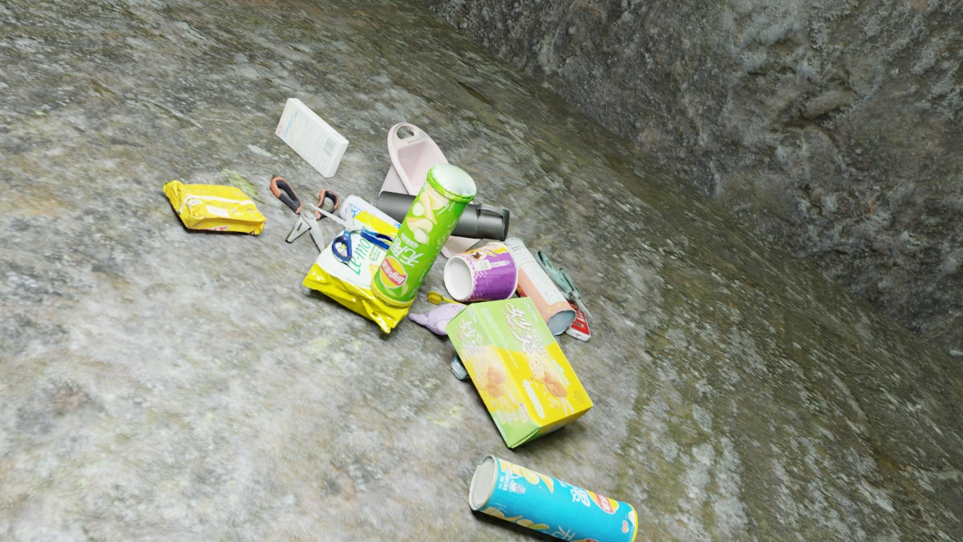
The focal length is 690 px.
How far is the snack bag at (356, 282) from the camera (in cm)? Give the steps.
Opposite edges: (317, 257), (408, 310)
Real span across the view ≈ 16.8 cm
Apparent span = √((408 − 317)² + (310 − 257)²) = 105 px
Depth = focal length × real span ÷ apparent span = 690 × 16.8 ÷ 105 = 110.4 cm
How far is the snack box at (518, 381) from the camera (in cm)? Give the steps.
Opposite edges: (479, 302), (552, 431)
Real span across the view ≈ 22.5 cm
Apparent span = √((552 − 479)² + (431 − 302)²) = 148 px
Depth = focal length × real span ÷ apparent span = 690 × 22.5 ÷ 148 = 104.9 cm
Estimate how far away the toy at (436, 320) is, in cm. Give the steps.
Opposite edges: (411, 320), (465, 304)
Real span across the view ≈ 9.3 cm
Apparent span = √((465 − 411)² + (320 − 304)²) = 56 px
Depth = focal length × real span ÷ apparent span = 690 × 9.3 ÷ 56 = 114.6 cm
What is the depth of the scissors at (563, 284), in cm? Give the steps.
Opposite edges: (538, 251), (590, 316)
Real span across the view ≈ 17.1 cm
Apparent span = √((590 − 538)² + (316 − 251)²) = 83 px
Depth = focal length × real span ÷ apparent span = 690 × 17.1 ÷ 83 = 142.2 cm
